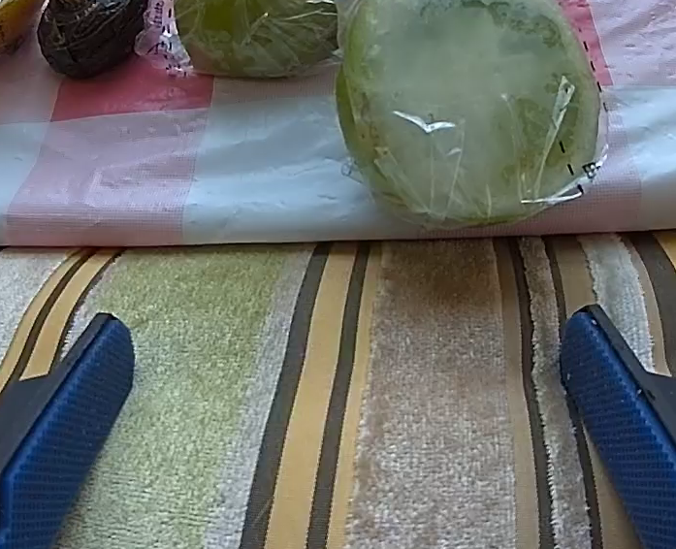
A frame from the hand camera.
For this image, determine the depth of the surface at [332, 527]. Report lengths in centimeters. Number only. 9.4
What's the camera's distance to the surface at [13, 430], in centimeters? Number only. 7.9
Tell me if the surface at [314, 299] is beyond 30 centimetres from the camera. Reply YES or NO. NO
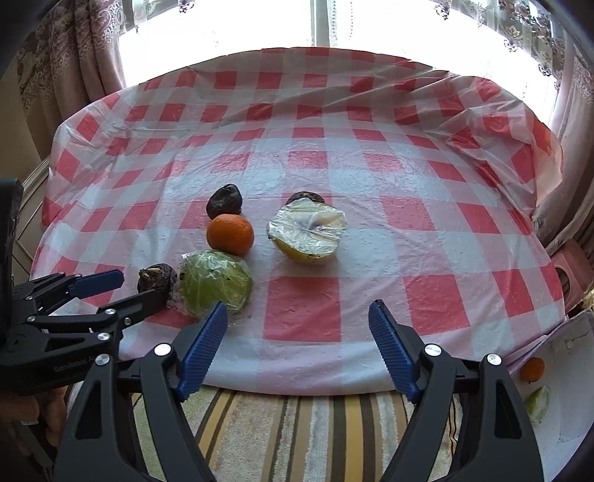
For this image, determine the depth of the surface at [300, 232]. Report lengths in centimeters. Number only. 17.8
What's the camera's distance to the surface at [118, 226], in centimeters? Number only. 24.2
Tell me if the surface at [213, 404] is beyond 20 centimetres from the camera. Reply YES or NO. NO
